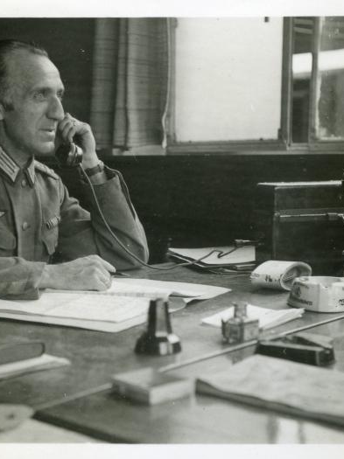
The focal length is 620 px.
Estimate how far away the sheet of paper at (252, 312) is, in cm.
113.9
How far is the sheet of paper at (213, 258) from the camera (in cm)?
181.2
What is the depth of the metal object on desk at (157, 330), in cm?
94.0
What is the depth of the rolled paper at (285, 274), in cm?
142.9
